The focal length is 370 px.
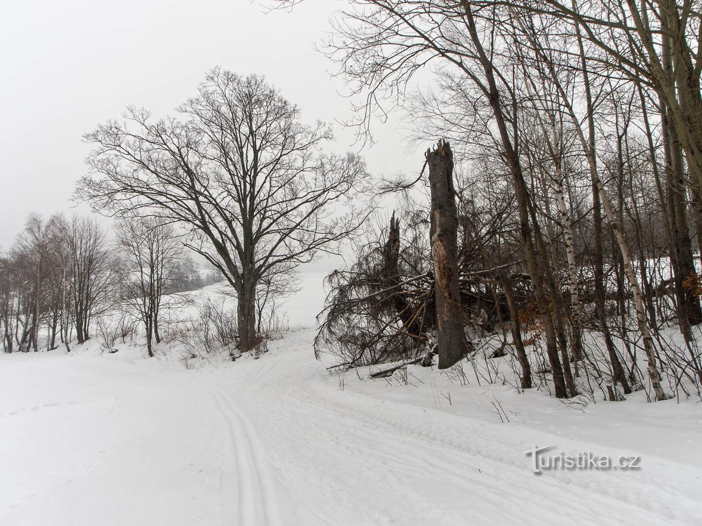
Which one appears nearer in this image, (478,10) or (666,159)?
(478,10)

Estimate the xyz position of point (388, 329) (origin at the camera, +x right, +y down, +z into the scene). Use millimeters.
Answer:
(1089, 1916, 10539)

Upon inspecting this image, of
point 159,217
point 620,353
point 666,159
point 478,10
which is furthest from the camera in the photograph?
point 159,217

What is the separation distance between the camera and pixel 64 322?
3566cm

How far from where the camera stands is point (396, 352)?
9.36m

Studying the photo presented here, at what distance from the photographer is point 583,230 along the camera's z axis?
11570mm

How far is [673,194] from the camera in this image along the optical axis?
690cm

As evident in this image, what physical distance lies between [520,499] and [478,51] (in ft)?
17.4

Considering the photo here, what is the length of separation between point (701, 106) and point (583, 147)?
3.99 ft

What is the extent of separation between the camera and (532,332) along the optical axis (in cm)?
782

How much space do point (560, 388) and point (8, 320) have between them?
5171 cm

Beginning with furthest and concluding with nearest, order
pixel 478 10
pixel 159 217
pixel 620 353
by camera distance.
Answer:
1. pixel 159 217
2. pixel 620 353
3. pixel 478 10

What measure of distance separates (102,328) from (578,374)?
33.8 metres

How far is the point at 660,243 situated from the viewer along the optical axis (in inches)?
340

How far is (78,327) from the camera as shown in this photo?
30.7 metres

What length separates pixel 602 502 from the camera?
245 centimetres

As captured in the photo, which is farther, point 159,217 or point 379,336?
point 159,217

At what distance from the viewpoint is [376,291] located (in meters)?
9.94

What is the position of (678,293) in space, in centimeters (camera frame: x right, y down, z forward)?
(582, 55, 650)

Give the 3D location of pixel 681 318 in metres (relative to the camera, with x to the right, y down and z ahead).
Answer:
(4.90, 0.83, 5.41)

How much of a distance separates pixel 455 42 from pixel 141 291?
81.6ft

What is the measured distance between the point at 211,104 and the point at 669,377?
18.0 m

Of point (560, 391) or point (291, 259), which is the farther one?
point (291, 259)
